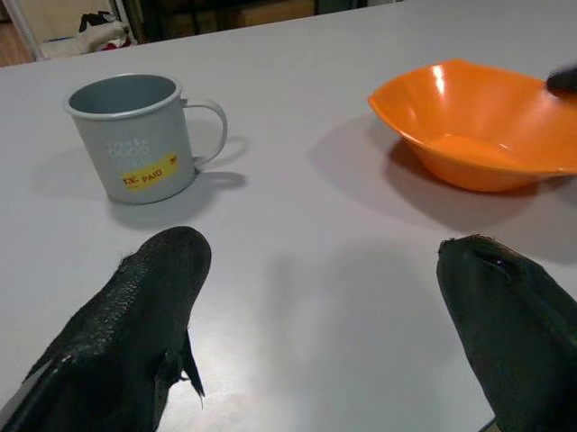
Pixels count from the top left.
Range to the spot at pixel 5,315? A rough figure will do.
225 mm

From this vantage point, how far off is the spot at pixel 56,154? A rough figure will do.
360 mm

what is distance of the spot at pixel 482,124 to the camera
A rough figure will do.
355 mm

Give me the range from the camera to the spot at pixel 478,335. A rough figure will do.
82 mm

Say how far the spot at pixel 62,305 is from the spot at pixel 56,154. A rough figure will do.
197 mm

